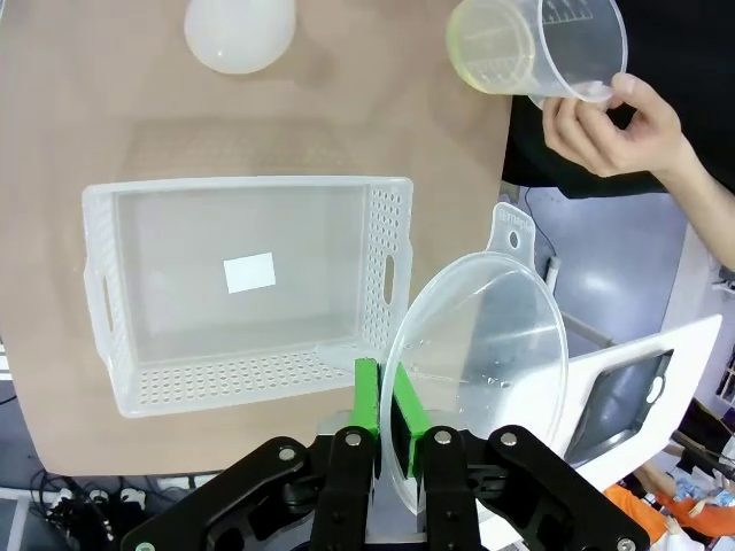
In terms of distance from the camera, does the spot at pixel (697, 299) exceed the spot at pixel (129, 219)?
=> Yes
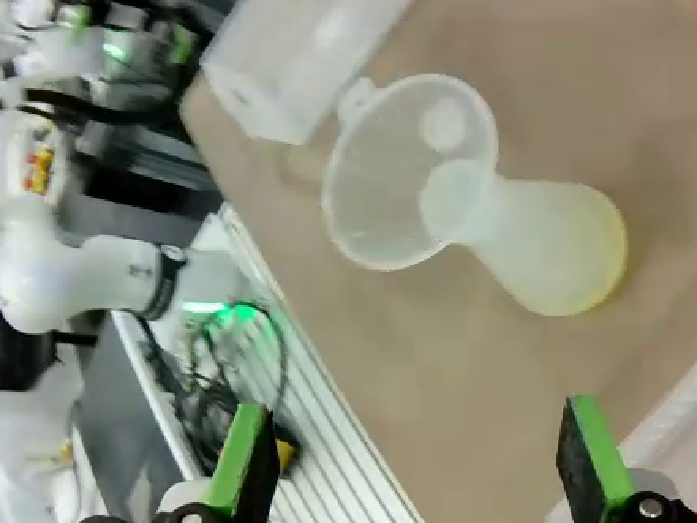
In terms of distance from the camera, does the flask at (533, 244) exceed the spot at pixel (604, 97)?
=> No
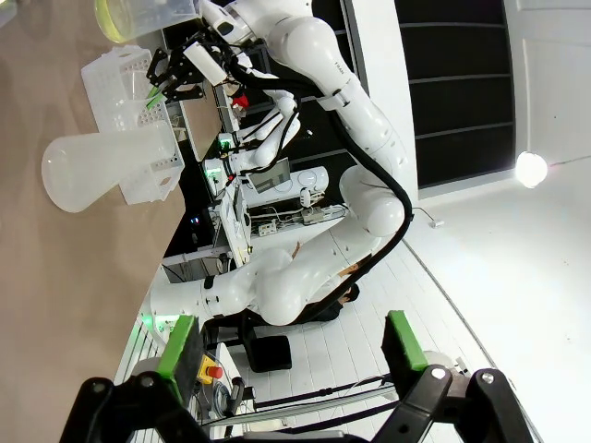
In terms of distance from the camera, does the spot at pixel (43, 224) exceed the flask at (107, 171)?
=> No
